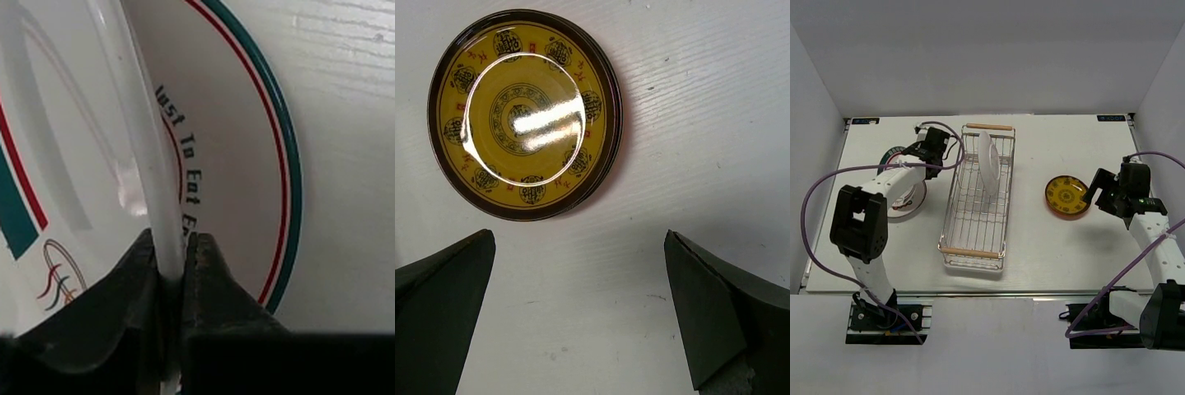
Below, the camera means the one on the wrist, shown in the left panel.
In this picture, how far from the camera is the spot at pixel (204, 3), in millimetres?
226 mm
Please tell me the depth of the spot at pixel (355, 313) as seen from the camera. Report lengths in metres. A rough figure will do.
0.23 m
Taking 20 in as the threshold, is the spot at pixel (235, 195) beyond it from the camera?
no
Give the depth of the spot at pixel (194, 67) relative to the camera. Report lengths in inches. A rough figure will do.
9 in
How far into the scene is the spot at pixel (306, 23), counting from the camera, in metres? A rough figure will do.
0.21 m
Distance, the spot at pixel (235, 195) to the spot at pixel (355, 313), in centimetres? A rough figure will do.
7 cm
